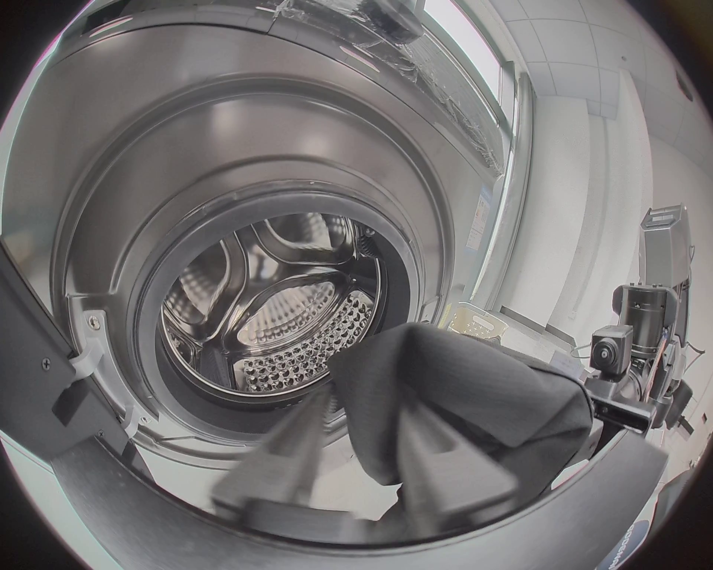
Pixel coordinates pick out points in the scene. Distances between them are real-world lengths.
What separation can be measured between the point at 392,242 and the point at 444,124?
0.142 metres

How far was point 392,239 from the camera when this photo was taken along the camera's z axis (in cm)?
18.6

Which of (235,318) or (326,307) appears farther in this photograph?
(326,307)

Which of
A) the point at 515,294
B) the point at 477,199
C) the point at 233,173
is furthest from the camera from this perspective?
the point at 515,294

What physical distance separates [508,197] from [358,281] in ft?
6.204

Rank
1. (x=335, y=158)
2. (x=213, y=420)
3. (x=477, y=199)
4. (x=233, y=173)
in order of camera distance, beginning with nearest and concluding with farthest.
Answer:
(x=233, y=173), (x=335, y=158), (x=213, y=420), (x=477, y=199)

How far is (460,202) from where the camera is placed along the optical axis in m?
0.222

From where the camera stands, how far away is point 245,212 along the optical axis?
105 millimetres

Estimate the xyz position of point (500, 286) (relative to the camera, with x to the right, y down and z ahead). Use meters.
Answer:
(1.515, 0.014, 1.747)

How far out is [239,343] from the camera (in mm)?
426

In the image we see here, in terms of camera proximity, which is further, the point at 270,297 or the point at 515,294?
the point at 515,294

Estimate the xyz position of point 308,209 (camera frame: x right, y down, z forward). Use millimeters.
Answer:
(-34, -53, 127)

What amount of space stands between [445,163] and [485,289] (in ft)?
6.585

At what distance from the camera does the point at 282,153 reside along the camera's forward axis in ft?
0.347

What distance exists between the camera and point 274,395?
27.8 cm

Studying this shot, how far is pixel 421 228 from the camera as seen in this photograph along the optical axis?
0.210 meters

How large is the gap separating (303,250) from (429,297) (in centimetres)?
29.8

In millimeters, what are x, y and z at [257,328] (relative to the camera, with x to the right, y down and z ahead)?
(-249, 111, 447)

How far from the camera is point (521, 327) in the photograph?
161.4 centimetres

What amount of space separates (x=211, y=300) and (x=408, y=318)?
1.305 ft

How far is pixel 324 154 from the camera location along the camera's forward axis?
0.398ft

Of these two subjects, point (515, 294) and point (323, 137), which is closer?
point (323, 137)

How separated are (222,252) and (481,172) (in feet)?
1.562
